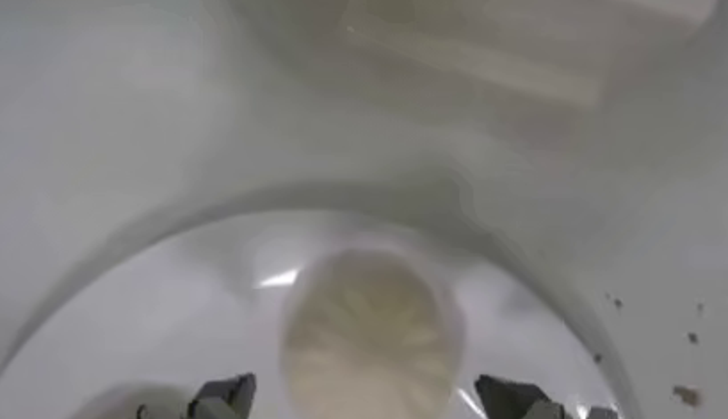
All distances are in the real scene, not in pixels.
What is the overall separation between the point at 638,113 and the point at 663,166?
32 millimetres

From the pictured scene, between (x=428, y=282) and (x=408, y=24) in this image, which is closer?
(x=428, y=282)

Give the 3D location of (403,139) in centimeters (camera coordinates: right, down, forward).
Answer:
(2.0, -3.5, 31.1)

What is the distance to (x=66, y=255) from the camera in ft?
0.908

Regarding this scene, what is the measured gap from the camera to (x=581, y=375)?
0.283 metres

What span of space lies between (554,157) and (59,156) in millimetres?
253

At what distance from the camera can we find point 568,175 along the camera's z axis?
318mm

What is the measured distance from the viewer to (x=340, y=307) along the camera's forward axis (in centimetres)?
27.4

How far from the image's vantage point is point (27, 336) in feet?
0.875

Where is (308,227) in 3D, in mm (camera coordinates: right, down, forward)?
(-26, 9, 272)

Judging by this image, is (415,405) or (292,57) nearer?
(415,405)

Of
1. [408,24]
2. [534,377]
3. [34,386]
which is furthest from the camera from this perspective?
[408,24]

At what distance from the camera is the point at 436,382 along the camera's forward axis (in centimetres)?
27.6

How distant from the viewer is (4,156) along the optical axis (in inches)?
11.16

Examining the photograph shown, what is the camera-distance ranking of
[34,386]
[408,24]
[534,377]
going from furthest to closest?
[408,24], [534,377], [34,386]

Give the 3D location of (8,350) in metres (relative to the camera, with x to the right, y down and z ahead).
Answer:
(-0.167, 0.066, 0.264)

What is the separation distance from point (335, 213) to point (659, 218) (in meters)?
0.176

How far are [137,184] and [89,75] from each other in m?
0.062

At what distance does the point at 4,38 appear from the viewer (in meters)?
0.296

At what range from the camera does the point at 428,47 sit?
322 millimetres

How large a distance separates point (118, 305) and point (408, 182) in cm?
15.2

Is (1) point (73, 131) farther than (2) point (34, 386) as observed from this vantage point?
Yes

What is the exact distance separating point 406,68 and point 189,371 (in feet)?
0.618
